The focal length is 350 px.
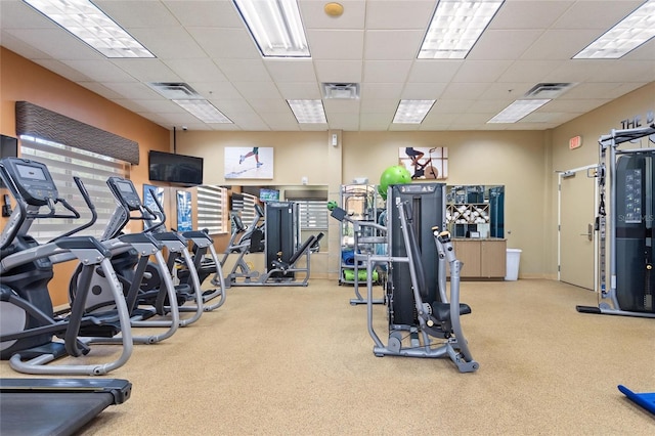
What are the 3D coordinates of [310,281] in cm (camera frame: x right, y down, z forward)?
(-34, 130, 712)

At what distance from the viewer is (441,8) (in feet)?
10.9

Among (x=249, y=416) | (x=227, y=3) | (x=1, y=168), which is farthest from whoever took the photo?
(x=227, y=3)

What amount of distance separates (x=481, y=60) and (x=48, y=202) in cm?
470

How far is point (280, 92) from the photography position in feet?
17.6

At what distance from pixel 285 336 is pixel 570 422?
8.18 ft

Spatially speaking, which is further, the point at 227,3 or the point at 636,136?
the point at 636,136

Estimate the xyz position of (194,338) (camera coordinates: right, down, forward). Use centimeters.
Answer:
(-138, 125, 366)

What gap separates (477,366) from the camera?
111 inches

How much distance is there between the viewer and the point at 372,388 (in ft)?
8.37

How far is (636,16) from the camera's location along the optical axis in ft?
11.4

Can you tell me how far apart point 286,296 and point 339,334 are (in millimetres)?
2136

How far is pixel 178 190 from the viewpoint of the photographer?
24.3ft

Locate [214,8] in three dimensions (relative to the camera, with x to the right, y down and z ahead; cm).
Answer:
(-105, -194, 326)

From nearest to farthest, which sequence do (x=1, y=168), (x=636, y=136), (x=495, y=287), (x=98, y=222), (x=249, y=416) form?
(x=249, y=416), (x=1, y=168), (x=636, y=136), (x=98, y=222), (x=495, y=287)

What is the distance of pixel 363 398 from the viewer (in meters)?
2.40

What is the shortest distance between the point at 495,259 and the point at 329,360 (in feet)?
17.5

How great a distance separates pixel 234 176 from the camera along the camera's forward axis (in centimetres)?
762

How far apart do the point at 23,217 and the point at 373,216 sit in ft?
16.5

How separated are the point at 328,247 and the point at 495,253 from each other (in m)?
3.44

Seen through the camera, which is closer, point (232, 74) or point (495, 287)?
point (232, 74)

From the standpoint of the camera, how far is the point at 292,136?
764cm
